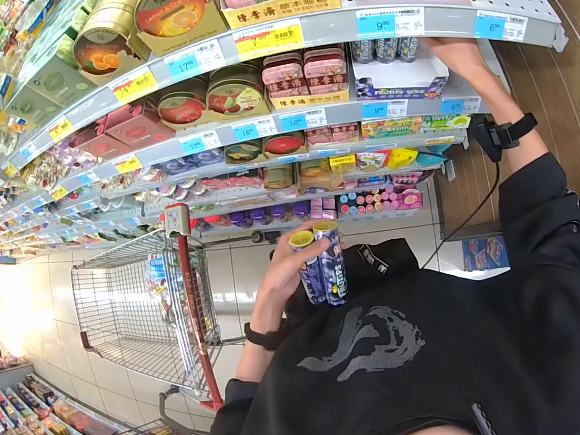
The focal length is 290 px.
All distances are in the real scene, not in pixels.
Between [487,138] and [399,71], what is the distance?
196 millimetres

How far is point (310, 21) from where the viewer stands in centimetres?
27.4

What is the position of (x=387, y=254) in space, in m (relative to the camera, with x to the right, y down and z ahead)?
(0.189, 0.073, 0.539)

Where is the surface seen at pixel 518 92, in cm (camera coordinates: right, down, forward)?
(56.5, -32.8, 51.2)

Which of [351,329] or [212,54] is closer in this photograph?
[212,54]

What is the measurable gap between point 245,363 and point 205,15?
501 mm

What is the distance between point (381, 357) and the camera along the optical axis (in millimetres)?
281

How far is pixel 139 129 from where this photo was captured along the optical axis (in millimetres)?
475

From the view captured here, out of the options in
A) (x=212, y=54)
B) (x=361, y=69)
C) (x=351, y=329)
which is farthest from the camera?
(x=361, y=69)

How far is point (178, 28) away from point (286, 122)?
0.879ft

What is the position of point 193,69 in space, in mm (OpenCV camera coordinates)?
(-136, -190, 331)

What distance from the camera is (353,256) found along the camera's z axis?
1.944 ft

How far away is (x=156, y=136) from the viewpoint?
52.3cm

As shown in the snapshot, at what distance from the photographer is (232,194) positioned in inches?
42.59

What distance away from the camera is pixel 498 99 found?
0.933 feet

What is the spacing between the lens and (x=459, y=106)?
427mm

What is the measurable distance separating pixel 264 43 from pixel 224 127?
22.7 centimetres

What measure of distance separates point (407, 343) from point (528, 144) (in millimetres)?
308

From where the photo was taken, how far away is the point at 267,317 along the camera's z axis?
456 mm

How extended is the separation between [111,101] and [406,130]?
0.625 metres

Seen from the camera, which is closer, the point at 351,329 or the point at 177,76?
the point at 177,76

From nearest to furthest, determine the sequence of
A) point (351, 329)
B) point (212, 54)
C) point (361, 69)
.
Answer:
1. point (212, 54)
2. point (351, 329)
3. point (361, 69)
